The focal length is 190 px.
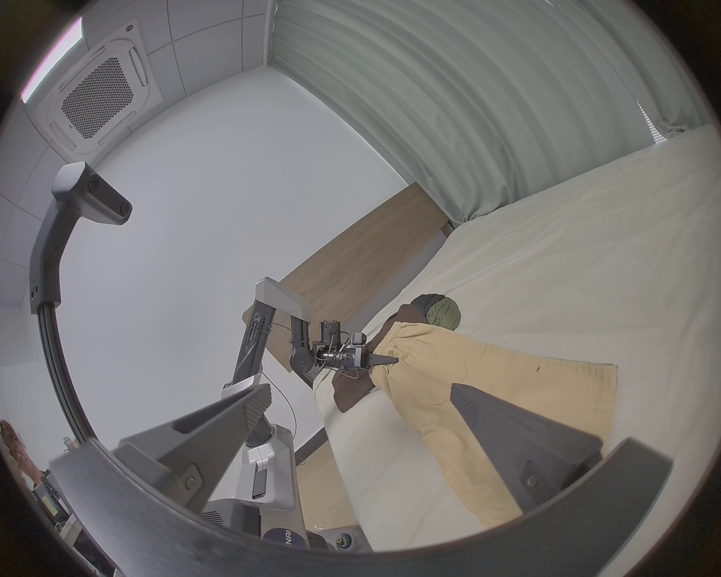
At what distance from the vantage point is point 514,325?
36.3 centimetres

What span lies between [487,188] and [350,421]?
1404mm

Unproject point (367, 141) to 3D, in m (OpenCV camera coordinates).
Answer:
(0.064, -1.177, 1.332)

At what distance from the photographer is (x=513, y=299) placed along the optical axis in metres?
0.420

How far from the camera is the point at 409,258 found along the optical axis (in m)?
1.236

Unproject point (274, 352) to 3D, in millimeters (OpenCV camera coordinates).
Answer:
(-440, 330, 929)

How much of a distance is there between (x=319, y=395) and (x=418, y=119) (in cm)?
164.7

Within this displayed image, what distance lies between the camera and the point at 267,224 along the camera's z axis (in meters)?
1.045

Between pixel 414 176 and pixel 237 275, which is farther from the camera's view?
pixel 414 176

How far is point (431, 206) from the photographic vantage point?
1357 millimetres

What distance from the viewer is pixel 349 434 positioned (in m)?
0.447

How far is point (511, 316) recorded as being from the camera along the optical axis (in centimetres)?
38.8

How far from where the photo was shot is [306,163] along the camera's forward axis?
1165 millimetres

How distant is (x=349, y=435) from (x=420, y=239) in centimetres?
119.6

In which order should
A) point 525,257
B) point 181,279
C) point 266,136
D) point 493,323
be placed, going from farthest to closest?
point 266,136, point 181,279, point 525,257, point 493,323

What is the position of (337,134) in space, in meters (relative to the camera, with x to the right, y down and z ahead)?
(-0.173, -1.205, 1.272)

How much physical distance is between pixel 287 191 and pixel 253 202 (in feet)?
0.719

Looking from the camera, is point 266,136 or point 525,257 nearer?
point 525,257

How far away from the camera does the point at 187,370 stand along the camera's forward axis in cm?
79.6

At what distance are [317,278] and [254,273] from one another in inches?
14.00

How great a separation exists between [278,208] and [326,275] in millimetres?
513

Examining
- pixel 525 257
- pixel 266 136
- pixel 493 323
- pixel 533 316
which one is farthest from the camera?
pixel 266 136
